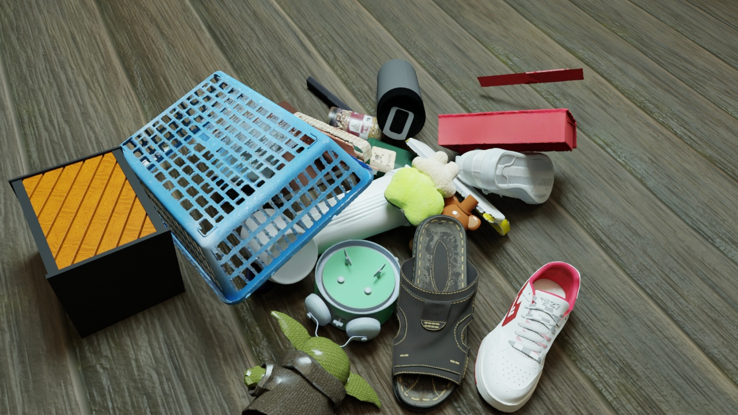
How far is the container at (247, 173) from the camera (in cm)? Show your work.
Opposite edges: (175, 102), (305, 245)
Physical size across the view: about 27.4 cm
Apparent size = sqrt((305 - 175)^2 + (245 - 102)^2) = 193 px
Focal length: about 530 px
Distance = focal length * physical size / apparent size = 530 * 27.4 / 193 = 75.2 cm
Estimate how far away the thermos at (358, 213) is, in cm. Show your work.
Opposite edges: (313, 240), (402, 213)
Physical size across the view: about 14.7 cm
Apparent size = sqrt((402 - 313)^2 + (240 - 213)^2) = 93 px
Distance = focal length * physical size / apparent size = 530 * 14.7 / 93 = 83.8 cm
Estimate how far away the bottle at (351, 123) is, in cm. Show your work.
Opposite edges: (327, 118), (380, 131)
Physical size across the view: about 10.2 cm
Apparent size = sqrt((380 - 327)^2 + (131 - 118)^2) = 55 px
Distance = focal length * physical size / apparent size = 530 * 10.2 / 55 = 98.3 cm
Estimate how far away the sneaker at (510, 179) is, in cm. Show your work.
Opposite edges: (455, 161), (554, 173)
Physical size across the view: about 16.9 cm
Apparent size = sqrt((554 - 455)^2 + (173 - 161)^2) = 100 px
Distance = focal length * physical size / apparent size = 530 * 16.9 / 100 = 89.6 cm
